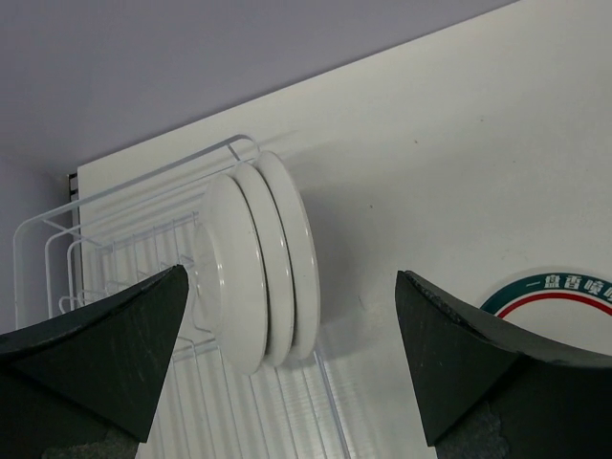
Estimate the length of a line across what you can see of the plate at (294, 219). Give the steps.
Physical size ≈ 16.6 cm
Edges: (275, 154), (311, 350)
Size in the image = √((311 - 275)² + (350 - 154)²) = 199 px
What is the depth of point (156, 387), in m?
0.122
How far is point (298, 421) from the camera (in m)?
0.413
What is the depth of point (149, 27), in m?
0.409
